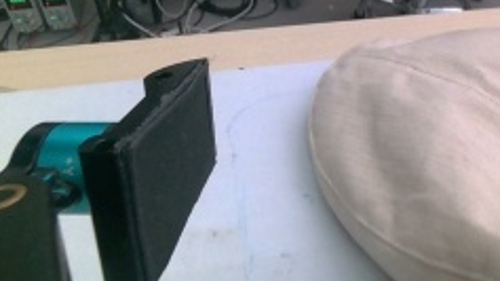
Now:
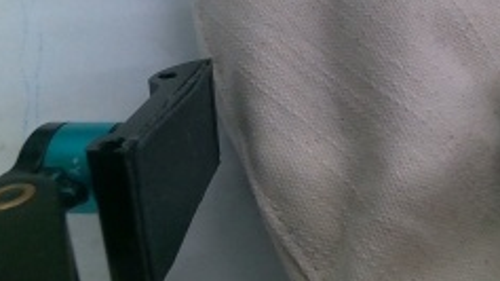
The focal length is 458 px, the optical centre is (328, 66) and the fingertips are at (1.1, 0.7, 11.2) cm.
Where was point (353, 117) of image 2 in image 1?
[399, 205]
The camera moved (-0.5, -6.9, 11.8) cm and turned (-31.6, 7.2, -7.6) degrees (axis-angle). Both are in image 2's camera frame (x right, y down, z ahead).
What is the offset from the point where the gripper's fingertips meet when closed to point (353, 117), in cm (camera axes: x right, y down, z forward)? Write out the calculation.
In image 1: (399, 205)
Lens distortion: small
Corrected for the turn = (399, 205) rotated by (31.6, -7.2, 7.6) degrees = (337, -50)
Disparity in y = -50 - 117 = -167 px
Pixels from centre = -50 - 66 = -116 px
Depth = (focal length * move down - pixels from centre * move ahead) / disparity = (458 * (-6.9) - (-116) * 11.8) / (-167) = (-3160.2 - (-1368.8)) / (-167) = -1791.4 / (-167) = 10.7 cm
Right of the camera = (x - centre x) * depth / focal length = (353 - 328) * 10.7 / 458 = 0.6 cm
Down from the camera = (y - centre y) * depth / focal length = (117 - 66) * 10.7 / 458 = 1.2 cm
Offset = (right, down, depth) - fingertips = (0.6, 1.2, 10.7) - (1.1, 0.7, 11.2) = (-0.5, 0.5, -0.5) cm
Is that point where the fingertips would close? yes
